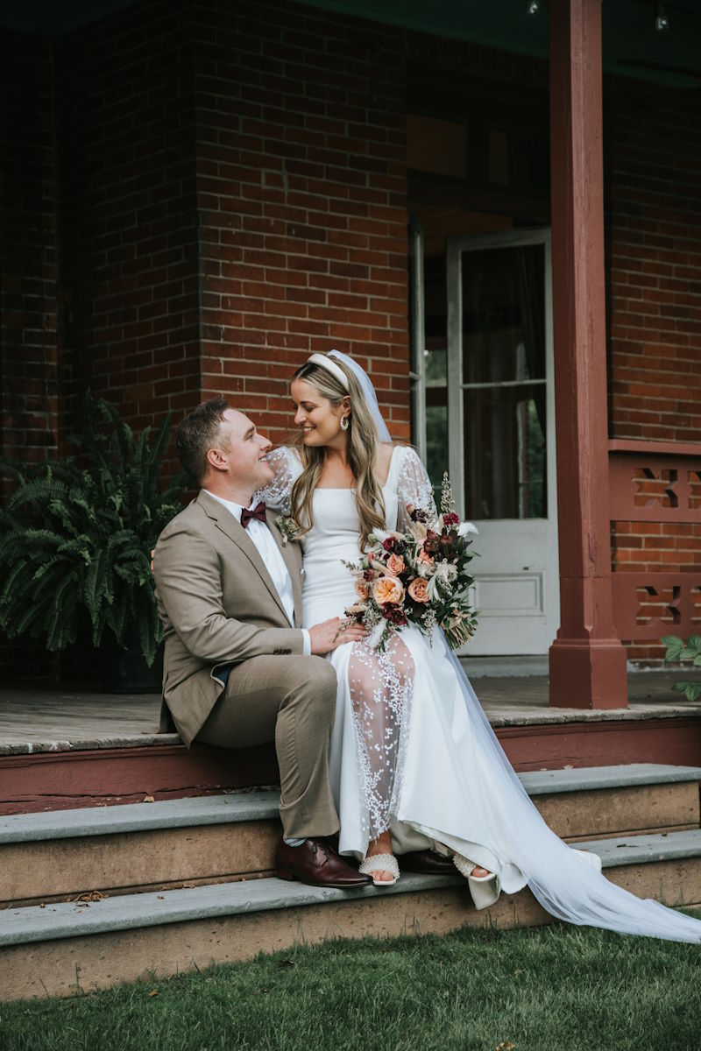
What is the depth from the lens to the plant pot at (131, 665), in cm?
606.6
